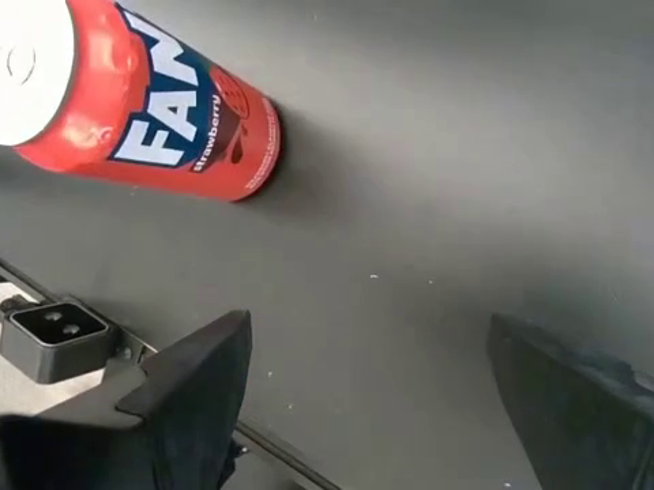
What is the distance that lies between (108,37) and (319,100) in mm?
119

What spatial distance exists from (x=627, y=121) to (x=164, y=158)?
0.192 m

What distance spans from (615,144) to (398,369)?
142mm

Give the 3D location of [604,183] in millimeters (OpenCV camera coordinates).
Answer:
(119, -27, 189)

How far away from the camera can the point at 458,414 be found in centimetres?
21.5

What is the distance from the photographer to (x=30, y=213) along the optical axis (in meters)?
0.335

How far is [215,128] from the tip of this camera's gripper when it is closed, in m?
0.121

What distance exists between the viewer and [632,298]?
186 millimetres

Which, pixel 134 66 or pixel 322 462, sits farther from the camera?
pixel 322 462

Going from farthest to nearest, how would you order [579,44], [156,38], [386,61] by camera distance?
1. [386,61]
2. [579,44]
3. [156,38]

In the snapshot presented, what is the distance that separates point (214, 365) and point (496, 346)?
0.064 metres

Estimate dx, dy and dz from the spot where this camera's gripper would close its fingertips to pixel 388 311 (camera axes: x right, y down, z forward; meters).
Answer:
(0.021, 0.015, 0.118)

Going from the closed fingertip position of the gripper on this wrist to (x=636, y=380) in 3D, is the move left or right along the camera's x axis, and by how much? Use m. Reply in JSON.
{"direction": "right", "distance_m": 0.039}

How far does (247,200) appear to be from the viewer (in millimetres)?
259

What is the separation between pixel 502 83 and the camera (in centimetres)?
20.4

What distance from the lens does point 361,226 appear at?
232 mm

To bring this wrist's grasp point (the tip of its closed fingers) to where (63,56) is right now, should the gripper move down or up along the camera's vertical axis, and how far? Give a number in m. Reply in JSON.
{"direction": "up", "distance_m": 0.078}

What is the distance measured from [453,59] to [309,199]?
0.100 m

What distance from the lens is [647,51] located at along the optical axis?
7.18 inches

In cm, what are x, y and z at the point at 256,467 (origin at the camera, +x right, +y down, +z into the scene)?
(-4.1, 13.1, 25.8)

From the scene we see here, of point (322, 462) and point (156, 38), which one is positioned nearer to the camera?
point (156, 38)

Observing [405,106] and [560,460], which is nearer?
[560,460]

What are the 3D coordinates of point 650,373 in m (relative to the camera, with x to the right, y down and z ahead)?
(0.136, 0.054, 0.184)

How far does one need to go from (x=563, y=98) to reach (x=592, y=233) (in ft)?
0.200

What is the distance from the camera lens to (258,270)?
0.842ft

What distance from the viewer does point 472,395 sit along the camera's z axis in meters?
0.212

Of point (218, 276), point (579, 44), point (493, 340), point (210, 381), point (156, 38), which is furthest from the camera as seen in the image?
point (218, 276)
